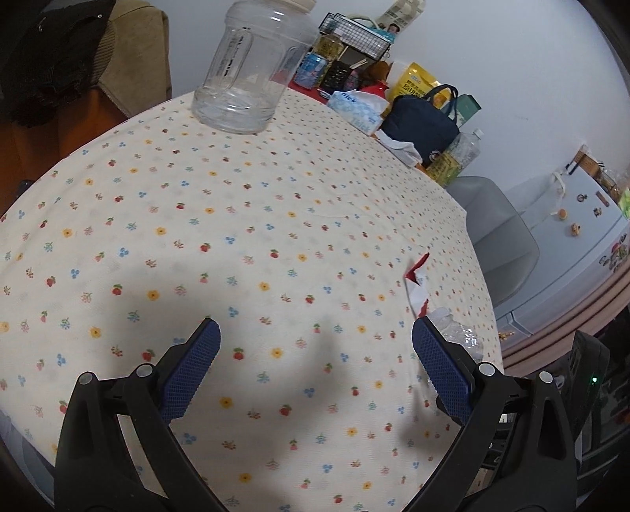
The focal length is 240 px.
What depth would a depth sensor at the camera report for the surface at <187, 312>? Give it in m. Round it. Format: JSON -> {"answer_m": 0.13}
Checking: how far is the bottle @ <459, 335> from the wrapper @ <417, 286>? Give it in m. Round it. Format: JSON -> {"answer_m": 0.08}
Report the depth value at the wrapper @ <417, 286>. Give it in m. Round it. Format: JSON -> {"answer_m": 0.26}
